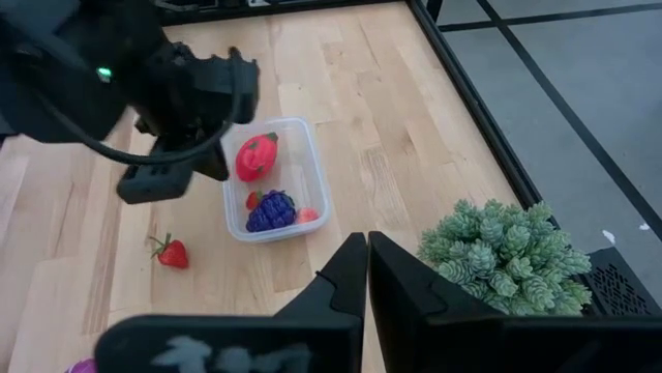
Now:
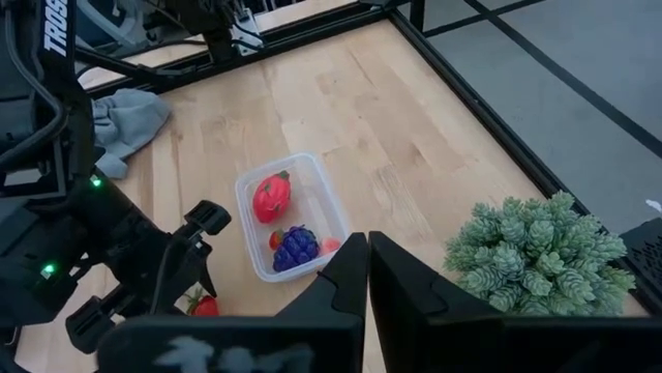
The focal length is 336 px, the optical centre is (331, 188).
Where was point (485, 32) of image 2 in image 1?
[492, 40]
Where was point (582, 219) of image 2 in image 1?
[556, 232]
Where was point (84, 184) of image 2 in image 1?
moved
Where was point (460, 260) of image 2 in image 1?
[434, 251]
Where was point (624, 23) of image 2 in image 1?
[621, 60]
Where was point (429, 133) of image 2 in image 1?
[425, 124]
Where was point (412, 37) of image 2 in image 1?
[426, 26]
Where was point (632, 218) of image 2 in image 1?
[590, 243]
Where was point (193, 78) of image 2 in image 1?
[196, 18]
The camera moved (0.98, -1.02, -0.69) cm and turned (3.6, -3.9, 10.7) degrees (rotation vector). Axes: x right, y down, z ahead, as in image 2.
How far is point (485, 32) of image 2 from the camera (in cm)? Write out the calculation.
Same point in image 1: (492, 40)
Lens distortion: small
With the camera's turn undone = (492, 40) rotated by (-3.6, 3.9, -10.7) degrees = (487, 31)
Parallax in x = 487 - 485 = 2 px, too small to triangulate
Depth by eye ≈ 202.7 cm
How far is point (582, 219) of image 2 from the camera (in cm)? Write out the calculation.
Same point in image 1: (556, 232)
Lens distortion: small
With the camera's turn undone = (556, 232) rotated by (-3.6, 3.9, -10.7) degrees = (599, 209)
Parallax in x = 599 - 582 = 17 px
Pixels from centre = 599 - 331 = 268 px
Depth = (focal length · move right - pixels from centre · move ahead) / parallax = (336 · 0.98 - 268 · (-0.69)) / 17 = (329.28 - (-184.92)) / 17 = 514.2 / 17 = 30.2 cm
